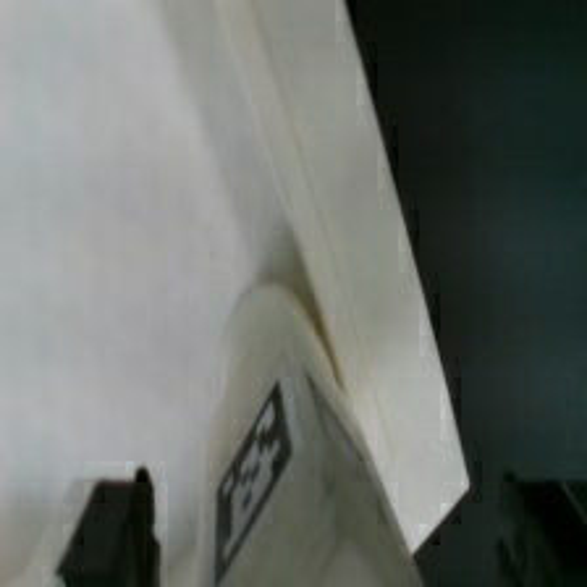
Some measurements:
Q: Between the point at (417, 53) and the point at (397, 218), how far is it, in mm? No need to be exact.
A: 43
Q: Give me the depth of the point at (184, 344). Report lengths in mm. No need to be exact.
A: 138
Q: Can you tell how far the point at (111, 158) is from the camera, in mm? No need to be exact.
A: 126
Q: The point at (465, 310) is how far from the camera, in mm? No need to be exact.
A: 157
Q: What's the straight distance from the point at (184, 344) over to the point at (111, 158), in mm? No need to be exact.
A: 40
